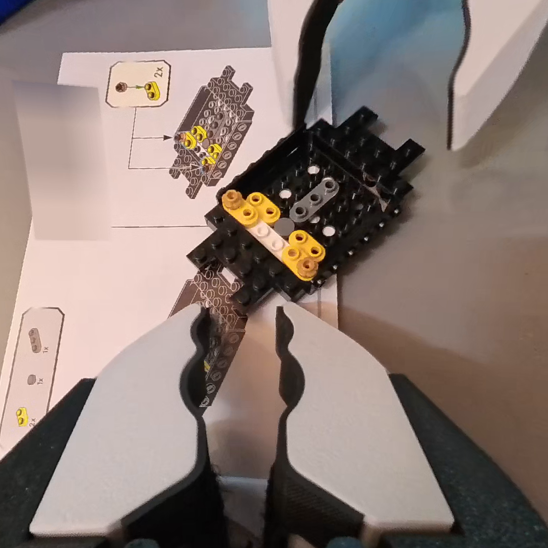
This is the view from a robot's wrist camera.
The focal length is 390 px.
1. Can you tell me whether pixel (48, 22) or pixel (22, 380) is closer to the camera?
pixel (22, 380)
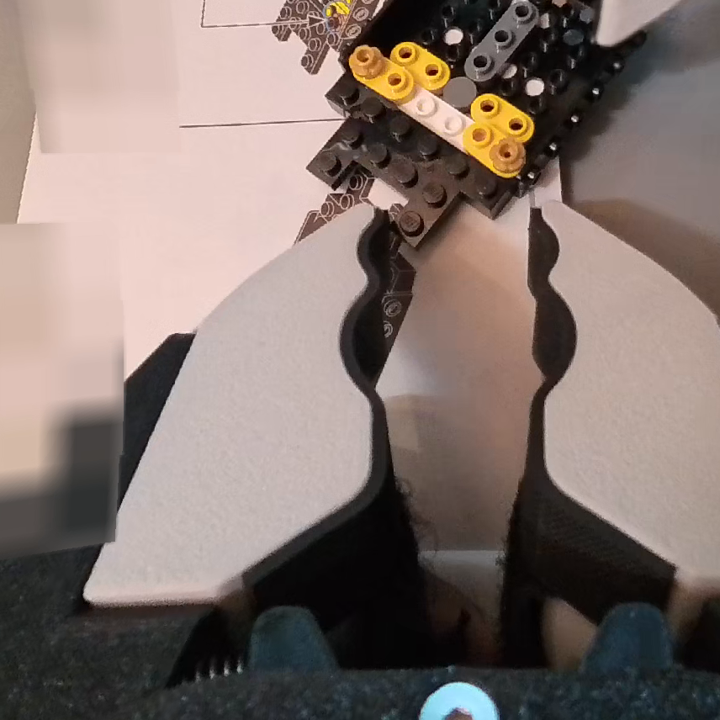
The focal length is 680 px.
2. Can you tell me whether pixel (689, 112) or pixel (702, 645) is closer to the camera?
pixel (702, 645)
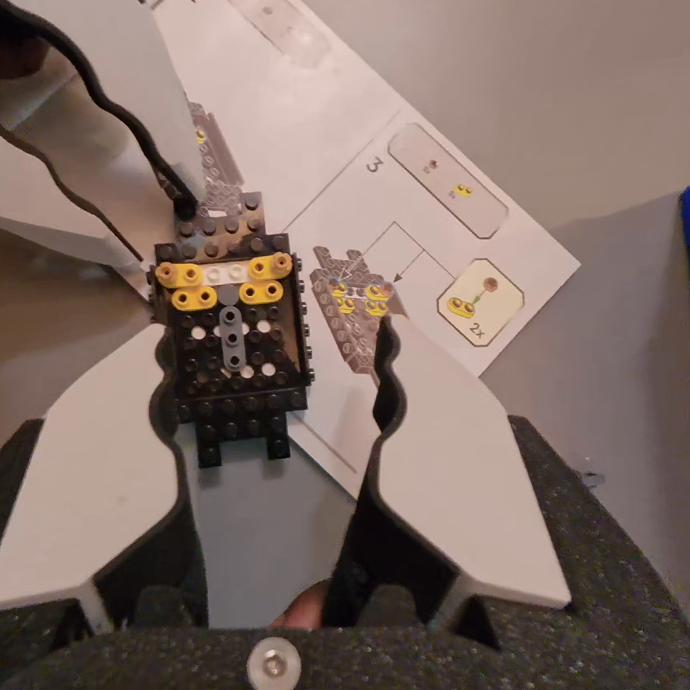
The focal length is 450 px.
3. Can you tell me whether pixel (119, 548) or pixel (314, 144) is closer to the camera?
pixel (119, 548)
